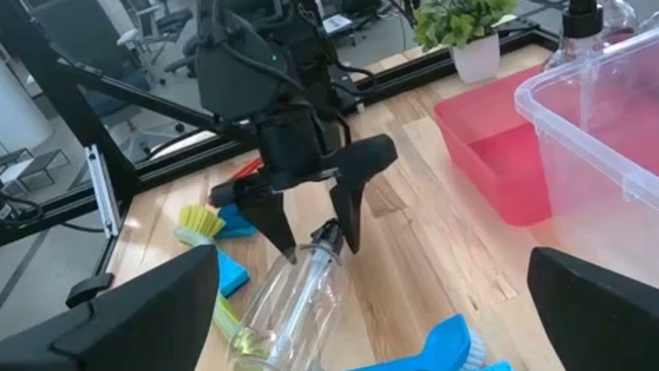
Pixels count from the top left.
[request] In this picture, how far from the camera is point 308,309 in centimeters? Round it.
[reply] 38 cm
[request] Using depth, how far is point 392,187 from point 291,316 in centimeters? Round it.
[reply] 21 cm
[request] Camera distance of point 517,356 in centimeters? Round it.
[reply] 32 cm
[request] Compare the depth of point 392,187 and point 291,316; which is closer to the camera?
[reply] point 291,316
